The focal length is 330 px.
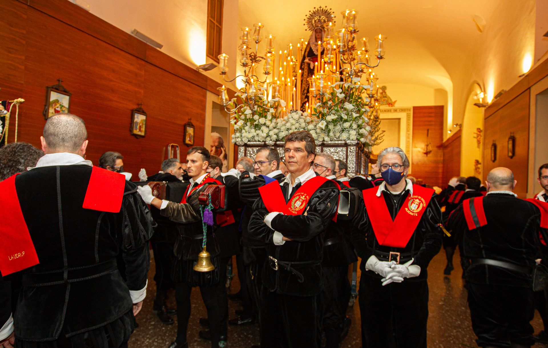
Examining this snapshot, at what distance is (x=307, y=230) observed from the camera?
194 cm

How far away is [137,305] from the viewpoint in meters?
1.93

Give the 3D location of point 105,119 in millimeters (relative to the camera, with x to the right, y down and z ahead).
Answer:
(-2905, -931, 5723)

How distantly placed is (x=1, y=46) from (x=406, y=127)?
18.2 metres

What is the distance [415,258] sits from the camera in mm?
2197

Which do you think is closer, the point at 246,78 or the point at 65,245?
the point at 65,245

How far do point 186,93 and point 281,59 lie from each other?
241 centimetres

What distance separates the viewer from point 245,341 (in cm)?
313

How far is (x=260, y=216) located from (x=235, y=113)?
11.3 feet

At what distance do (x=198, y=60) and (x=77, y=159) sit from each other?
7355 millimetres

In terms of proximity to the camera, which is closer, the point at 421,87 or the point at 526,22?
the point at 526,22

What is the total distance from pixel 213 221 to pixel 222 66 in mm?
2848

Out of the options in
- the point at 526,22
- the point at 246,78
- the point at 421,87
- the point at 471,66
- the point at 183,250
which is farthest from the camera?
the point at 421,87

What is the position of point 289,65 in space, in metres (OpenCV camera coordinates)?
(0.33, -2.33, 7.15)

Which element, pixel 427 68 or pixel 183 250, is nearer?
pixel 183 250

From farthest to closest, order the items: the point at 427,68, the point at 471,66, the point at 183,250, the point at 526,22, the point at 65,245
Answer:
the point at 427,68, the point at 471,66, the point at 526,22, the point at 183,250, the point at 65,245

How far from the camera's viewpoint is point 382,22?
39.1 feet

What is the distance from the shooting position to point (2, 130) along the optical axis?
3623 millimetres

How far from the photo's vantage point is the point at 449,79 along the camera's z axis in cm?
1551

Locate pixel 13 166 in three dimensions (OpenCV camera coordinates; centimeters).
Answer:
(-154, -4, 197)

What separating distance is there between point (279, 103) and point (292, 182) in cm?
310

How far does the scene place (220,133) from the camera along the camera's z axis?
10781 millimetres

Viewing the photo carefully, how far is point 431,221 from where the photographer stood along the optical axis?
87.7 inches
